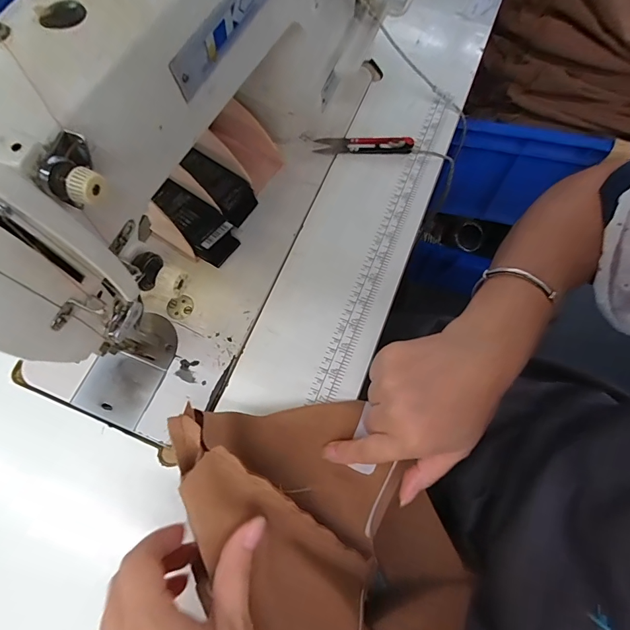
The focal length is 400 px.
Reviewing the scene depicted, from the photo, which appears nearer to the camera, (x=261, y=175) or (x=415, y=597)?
(x=415, y=597)

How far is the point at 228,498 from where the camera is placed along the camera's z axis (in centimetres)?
25.4

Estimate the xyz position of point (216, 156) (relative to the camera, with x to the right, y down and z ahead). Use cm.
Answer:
(-9.8, -15.8, 40.0)

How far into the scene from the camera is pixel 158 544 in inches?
9.81

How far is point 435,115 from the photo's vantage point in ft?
1.510

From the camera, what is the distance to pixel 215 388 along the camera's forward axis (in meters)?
0.352

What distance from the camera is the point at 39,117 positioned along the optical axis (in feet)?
0.570

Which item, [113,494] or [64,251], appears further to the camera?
[113,494]

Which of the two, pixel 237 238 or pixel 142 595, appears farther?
pixel 237 238

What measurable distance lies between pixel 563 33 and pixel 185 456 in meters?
0.634

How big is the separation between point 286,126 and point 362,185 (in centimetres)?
10.1

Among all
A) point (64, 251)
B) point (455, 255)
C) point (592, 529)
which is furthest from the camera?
point (455, 255)

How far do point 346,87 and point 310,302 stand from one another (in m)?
0.234

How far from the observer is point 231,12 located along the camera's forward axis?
9.48 inches

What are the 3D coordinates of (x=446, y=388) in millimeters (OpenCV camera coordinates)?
(89, 50, 269)

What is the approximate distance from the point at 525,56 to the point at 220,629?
69.3 cm

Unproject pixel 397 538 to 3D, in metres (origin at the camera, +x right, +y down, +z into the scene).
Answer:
(0.077, 0.210, 0.376)

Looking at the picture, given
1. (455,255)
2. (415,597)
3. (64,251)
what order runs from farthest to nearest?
(455,255) > (415,597) > (64,251)

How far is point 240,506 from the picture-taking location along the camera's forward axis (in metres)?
0.259

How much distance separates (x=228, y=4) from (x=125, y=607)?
343 mm

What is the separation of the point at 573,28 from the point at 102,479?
2.684ft

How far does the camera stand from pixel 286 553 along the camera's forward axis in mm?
277

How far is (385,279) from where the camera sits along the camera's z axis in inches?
15.13
